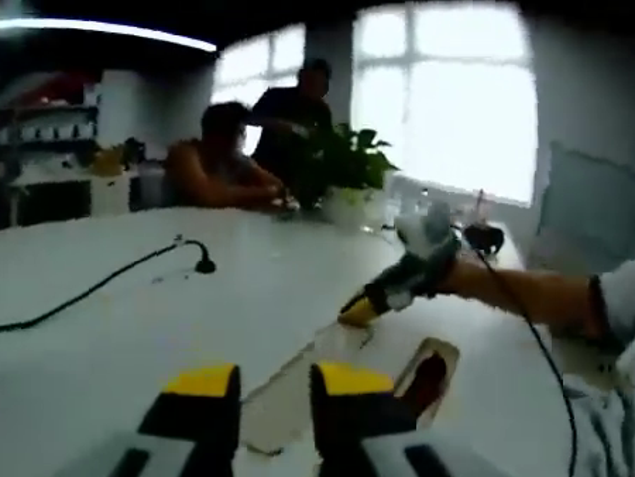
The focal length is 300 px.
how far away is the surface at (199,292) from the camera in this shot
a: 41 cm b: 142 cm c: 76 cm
a: 41 cm
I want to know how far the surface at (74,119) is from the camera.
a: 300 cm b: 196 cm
a: 300 cm
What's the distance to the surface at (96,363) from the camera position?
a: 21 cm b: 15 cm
a: 21 cm
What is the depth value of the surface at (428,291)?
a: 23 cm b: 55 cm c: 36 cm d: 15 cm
c: 36 cm
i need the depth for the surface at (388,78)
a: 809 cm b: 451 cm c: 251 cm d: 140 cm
c: 251 cm
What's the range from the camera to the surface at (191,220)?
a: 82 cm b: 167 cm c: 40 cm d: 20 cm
a: 82 cm
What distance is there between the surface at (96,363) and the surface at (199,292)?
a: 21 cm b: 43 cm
a: 21 cm
